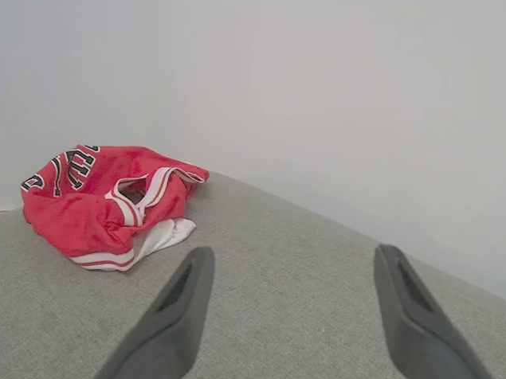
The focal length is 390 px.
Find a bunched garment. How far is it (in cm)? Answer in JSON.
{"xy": [106, 203], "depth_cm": 39.5}
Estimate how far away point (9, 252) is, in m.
0.407
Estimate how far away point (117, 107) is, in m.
0.972
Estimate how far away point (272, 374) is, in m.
0.288
